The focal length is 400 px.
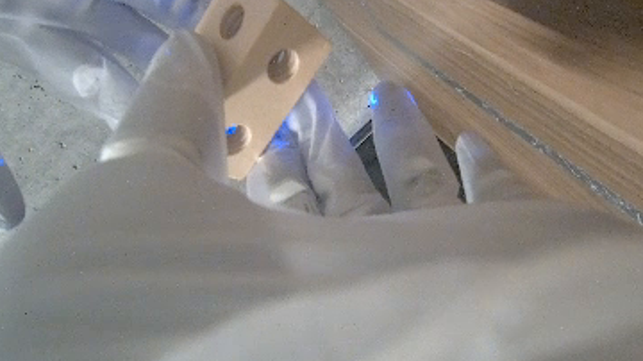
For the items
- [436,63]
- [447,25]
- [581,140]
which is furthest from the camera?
[436,63]

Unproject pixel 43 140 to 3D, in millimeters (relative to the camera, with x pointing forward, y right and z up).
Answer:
(642, -417, 56)

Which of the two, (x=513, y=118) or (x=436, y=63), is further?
(x=436, y=63)

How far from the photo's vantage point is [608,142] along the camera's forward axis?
0.206 metres

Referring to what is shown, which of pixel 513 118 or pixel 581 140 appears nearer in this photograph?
pixel 581 140

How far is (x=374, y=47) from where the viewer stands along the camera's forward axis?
574 millimetres

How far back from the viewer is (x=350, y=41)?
0.743 metres

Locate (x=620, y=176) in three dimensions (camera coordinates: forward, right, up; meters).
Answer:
(0.221, 0.176, 0.003)

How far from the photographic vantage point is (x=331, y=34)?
71.8 centimetres

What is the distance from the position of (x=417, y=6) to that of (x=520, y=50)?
11.6 cm

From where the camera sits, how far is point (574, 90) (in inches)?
7.95

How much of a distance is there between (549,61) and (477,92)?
0.132 metres

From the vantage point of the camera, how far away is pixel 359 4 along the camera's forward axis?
0.470 metres

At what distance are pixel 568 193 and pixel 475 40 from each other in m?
0.144

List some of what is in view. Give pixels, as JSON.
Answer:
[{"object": "block", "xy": [258, 65]}]

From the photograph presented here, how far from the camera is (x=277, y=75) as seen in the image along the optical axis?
13.9 cm

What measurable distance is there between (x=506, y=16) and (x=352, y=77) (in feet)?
1.929

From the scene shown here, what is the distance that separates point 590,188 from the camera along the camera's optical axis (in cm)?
27.1
